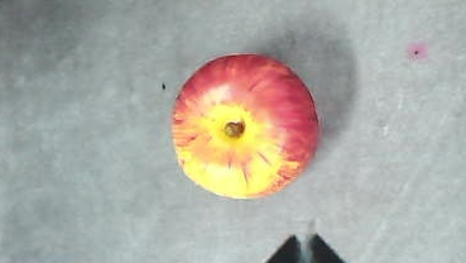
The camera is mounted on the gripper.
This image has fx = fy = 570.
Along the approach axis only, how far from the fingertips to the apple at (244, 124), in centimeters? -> 14.4 cm.
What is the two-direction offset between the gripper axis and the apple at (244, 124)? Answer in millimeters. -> Left 30 mm, down 20 mm.
